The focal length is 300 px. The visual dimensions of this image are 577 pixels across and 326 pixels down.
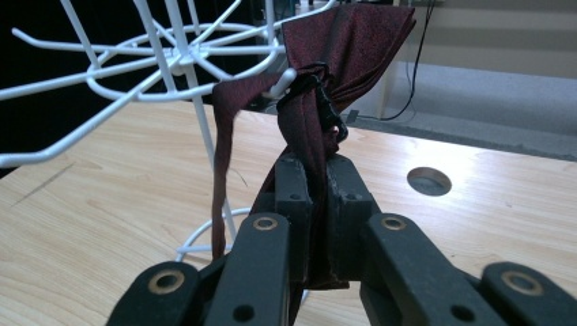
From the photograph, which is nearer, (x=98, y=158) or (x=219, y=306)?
(x=219, y=306)

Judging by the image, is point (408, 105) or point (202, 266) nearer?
point (202, 266)

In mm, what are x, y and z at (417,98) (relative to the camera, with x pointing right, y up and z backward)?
(726, 361, -1658)

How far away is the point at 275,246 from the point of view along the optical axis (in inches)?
2.45

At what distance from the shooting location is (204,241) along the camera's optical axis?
12.03 inches

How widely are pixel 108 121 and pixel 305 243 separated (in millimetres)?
537

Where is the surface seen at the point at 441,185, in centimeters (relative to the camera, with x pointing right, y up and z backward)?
(17.7, -2.6, -34.0)

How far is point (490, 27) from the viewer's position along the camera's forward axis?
112.9 centimetres

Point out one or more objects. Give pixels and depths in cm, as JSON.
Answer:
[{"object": "black clasp", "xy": [334, 113], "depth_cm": 10.2}]

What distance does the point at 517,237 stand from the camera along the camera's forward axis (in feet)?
0.930

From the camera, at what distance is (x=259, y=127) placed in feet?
1.493

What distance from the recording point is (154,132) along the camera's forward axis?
1.537 feet

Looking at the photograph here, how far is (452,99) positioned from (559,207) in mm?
1533

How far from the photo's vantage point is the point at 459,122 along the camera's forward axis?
4.956 ft

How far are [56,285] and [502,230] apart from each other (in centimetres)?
43.6

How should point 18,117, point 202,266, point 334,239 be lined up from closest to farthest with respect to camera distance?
1. point 334,239
2. point 202,266
3. point 18,117

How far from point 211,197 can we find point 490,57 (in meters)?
1.324

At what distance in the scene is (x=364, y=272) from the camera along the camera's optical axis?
3.07 inches
